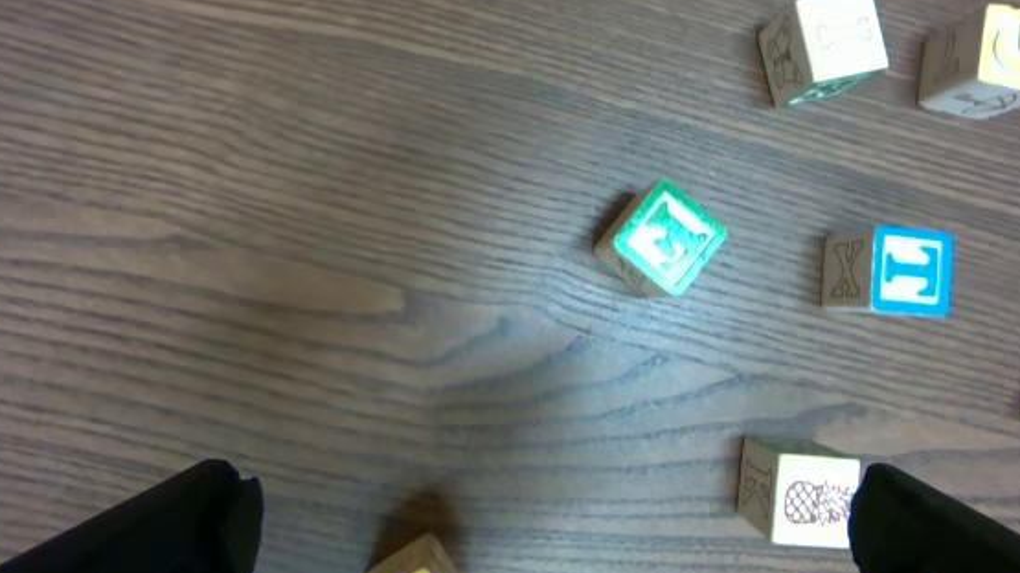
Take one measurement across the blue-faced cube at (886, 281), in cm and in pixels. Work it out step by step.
Actual size ≈ 3.1 cm
Opposite edges: (884, 313), (891, 227)
Size in the image = sqrt((891 - 884)^2 + (313 - 227)^2) = 86 px
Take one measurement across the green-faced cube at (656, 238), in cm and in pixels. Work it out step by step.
Actual size ≈ 3.2 cm
Opposite edges: (625, 212), (698, 273)
Size in the image = sqrt((698 - 625)^2 + (273 - 212)^2) = 95 px
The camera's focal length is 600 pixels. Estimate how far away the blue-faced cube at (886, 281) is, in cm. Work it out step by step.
Distance from the camera = focal length * actual size / size in the image = 600 * 3.1 / 86 = 21.6 cm
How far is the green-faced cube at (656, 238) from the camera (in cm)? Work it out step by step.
Distance from the camera = focal length * actual size / size in the image = 600 * 3.2 / 95 = 20.2 cm
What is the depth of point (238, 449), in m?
0.213
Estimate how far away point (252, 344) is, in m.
0.215
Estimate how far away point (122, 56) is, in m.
0.216
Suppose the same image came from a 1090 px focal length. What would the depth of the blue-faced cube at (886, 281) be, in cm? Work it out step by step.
Distance from the camera = focal length * actual size / size in the image = 1090 * 3.1 / 86 = 39.3 cm
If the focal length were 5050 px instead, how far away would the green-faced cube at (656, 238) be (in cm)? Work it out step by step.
Distance from the camera = focal length * actual size / size in the image = 5050 * 3.2 / 95 = 170.1 cm
